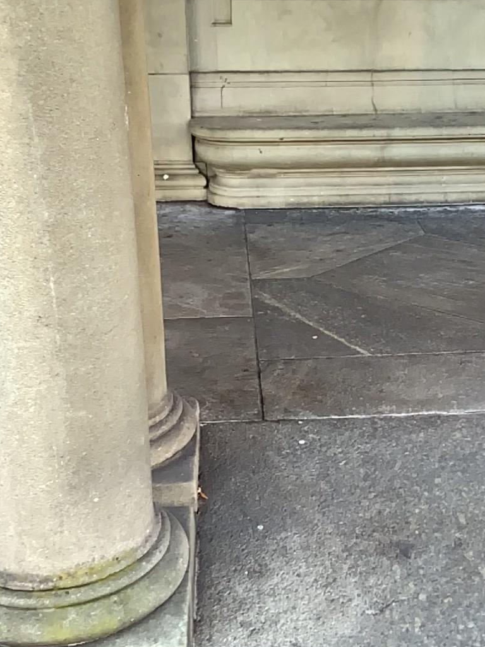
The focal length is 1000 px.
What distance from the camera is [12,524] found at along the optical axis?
2126mm

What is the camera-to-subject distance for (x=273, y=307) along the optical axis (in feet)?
14.3

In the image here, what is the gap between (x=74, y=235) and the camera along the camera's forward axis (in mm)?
1930

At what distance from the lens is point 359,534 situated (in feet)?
8.82

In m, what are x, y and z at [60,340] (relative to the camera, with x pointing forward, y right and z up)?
(1.97, -0.35, -0.03)

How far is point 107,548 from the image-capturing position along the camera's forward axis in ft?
7.13

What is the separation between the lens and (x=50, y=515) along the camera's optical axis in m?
2.11

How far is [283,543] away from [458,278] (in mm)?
2303

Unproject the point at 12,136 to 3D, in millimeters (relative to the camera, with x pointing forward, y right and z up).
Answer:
(1819, -404, 330)

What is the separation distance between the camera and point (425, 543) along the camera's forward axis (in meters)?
2.63

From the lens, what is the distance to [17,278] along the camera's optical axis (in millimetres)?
1905

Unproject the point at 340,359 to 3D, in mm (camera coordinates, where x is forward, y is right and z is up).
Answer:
(3795, 371, -136)

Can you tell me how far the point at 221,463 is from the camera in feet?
10.1

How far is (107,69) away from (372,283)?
112 inches
